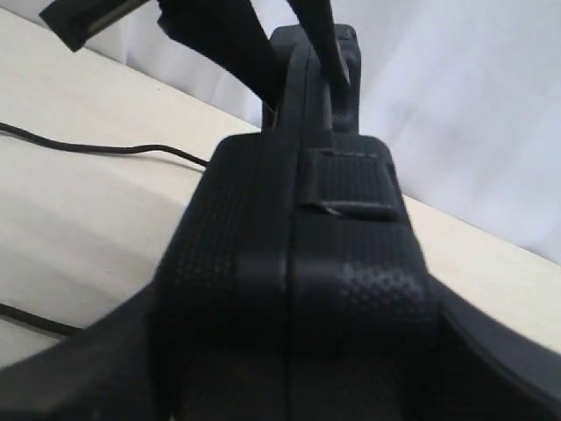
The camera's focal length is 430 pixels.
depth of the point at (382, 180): 10 cm
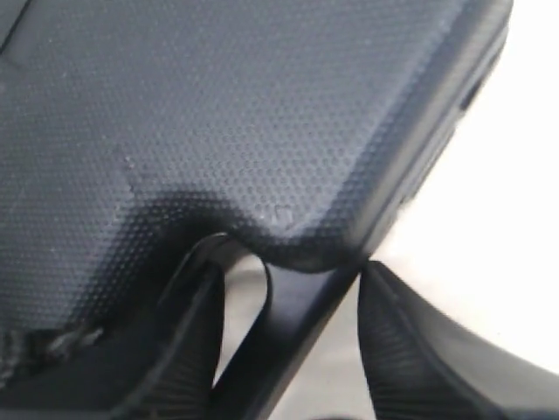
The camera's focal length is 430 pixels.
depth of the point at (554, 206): 12 cm
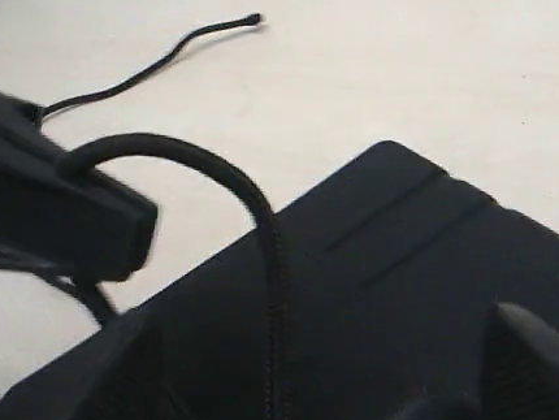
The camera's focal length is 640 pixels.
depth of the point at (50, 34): 74 cm
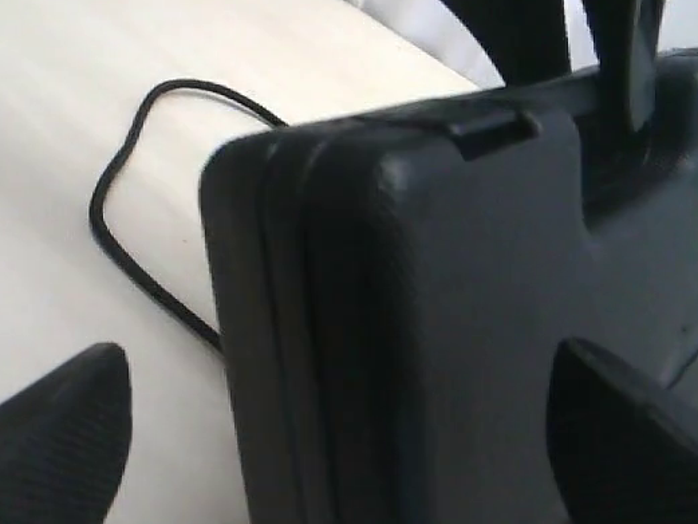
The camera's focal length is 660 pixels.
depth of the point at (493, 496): 15 cm
